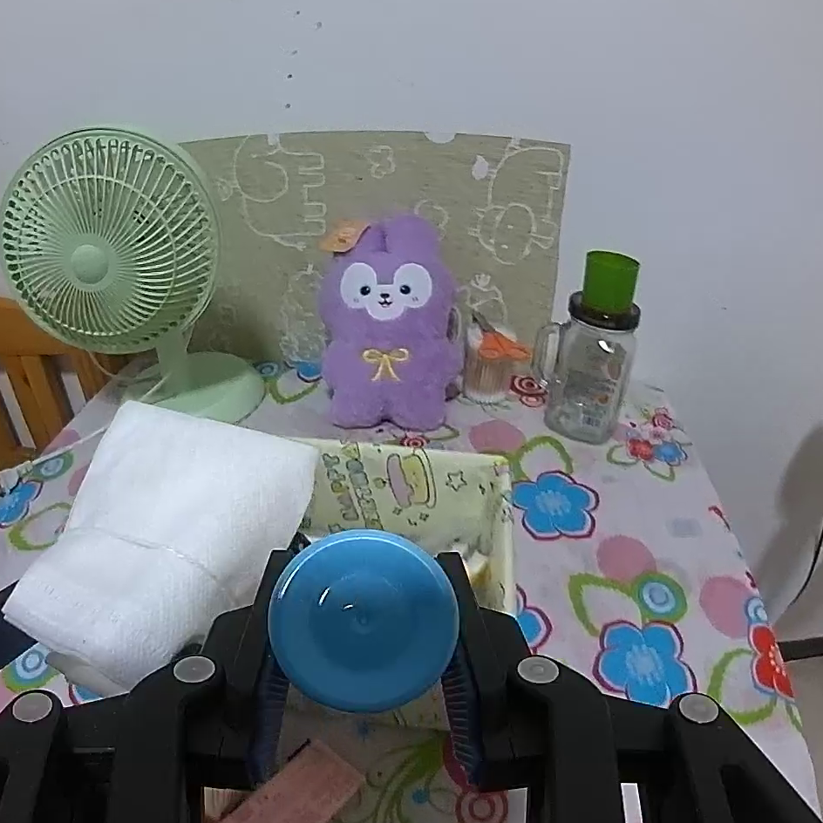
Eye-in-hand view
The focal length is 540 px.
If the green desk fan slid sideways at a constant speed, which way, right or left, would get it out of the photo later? right
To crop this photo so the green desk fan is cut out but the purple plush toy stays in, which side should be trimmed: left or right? left
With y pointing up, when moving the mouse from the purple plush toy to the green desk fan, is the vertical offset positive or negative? positive
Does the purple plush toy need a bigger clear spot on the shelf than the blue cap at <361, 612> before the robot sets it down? yes
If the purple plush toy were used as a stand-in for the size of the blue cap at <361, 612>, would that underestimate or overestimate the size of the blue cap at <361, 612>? overestimate
